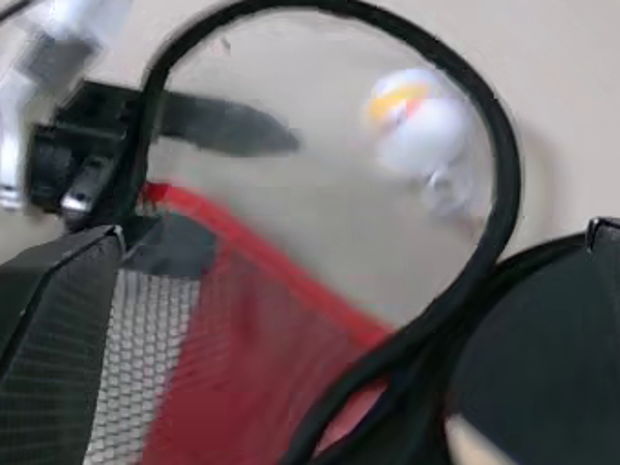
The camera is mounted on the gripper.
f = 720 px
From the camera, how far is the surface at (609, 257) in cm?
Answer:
10.4 centimeters
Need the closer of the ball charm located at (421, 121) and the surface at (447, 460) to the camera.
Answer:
the surface at (447, 460)
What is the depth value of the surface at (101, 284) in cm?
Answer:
9.6 centimeters
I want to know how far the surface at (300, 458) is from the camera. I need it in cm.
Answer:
25.3 centimeters
